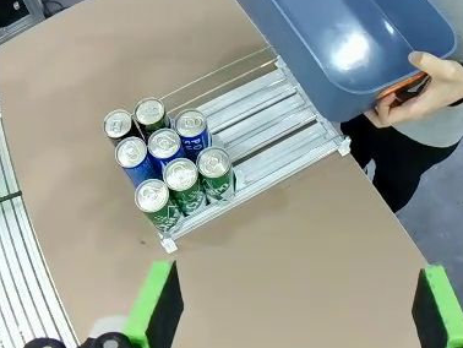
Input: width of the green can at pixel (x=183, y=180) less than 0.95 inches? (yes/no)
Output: No
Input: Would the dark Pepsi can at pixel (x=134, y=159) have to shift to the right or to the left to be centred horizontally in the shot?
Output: Right
